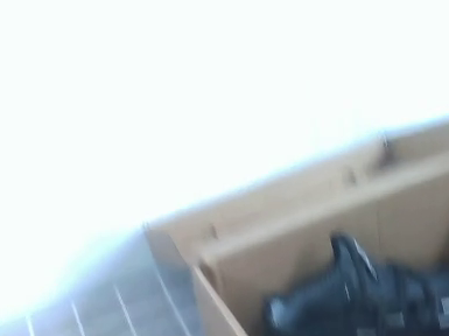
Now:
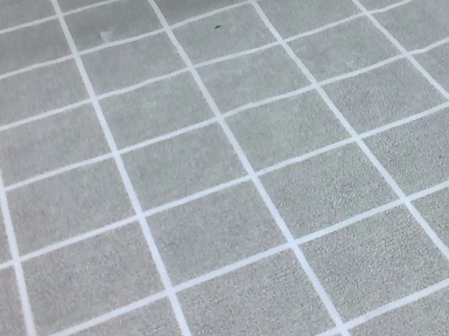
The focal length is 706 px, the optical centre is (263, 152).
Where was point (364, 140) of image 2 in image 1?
out of view
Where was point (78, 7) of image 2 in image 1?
out of view
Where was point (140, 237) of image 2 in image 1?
out of view
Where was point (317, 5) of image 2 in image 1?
out of view
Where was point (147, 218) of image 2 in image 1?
out of view
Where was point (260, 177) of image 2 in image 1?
out of view
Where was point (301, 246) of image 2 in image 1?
out of view
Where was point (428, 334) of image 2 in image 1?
out of view
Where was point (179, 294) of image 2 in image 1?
out of view
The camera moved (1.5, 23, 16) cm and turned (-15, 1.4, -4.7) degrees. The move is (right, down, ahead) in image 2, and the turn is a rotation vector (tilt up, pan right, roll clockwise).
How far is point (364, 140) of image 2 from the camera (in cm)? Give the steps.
Same point in image 1: out of view, so can't triangulate
Depth ≈ 30.4 cm
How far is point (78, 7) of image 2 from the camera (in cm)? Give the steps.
Same point in image 1: out of view, so can't triangulate
Depth ≈ 39.1 cm
